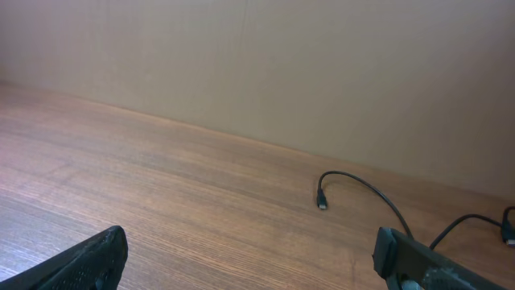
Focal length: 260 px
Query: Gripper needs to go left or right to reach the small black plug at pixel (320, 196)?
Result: right
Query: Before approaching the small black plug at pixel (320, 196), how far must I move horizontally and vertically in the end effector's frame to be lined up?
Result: right 113 mm / down 202 mm
